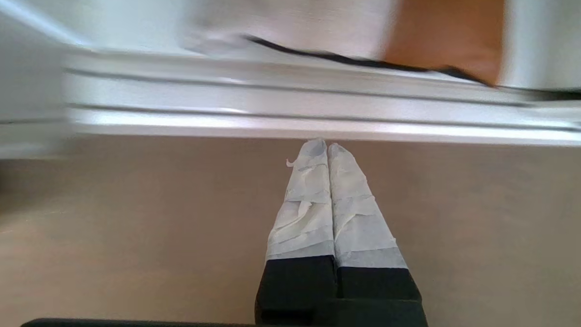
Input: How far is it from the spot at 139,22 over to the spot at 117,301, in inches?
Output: My estimate is 17 in.
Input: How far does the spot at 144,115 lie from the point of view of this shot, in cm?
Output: Estimated at 43 cm.
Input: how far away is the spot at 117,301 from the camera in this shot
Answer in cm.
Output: It's 51 cm away.
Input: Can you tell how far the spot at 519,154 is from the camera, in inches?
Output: 30 in.
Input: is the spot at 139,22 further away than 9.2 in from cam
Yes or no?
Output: yes
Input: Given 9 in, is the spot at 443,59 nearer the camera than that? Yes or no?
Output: no
